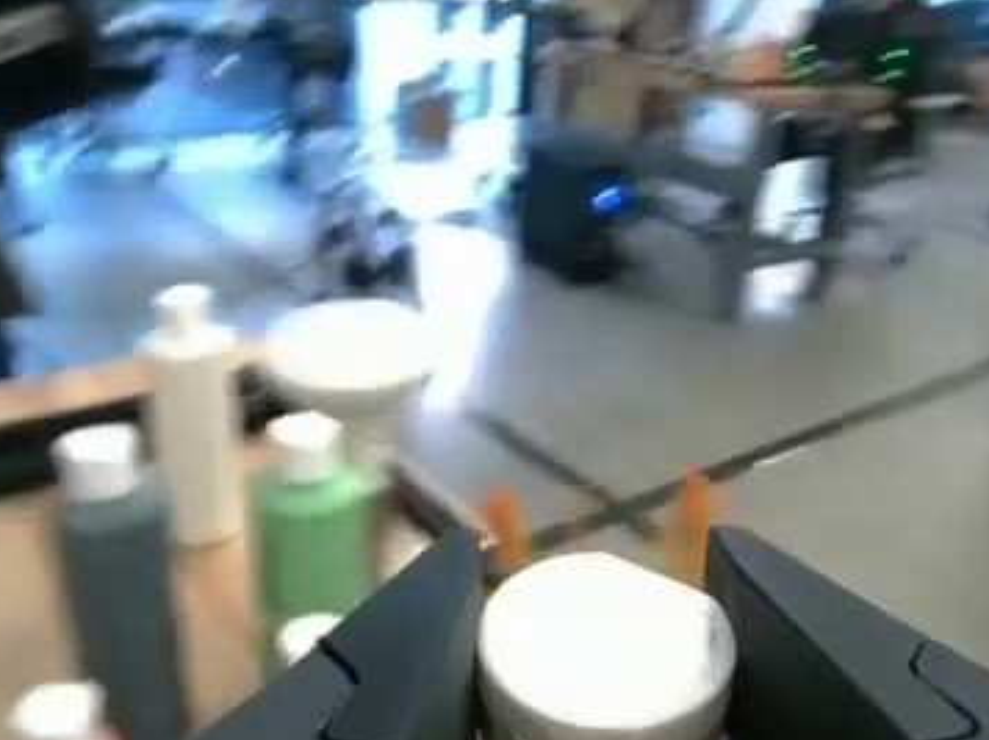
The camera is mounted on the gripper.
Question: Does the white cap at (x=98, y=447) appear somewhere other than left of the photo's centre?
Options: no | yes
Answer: no

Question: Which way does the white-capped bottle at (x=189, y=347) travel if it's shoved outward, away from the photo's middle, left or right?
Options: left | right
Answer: left

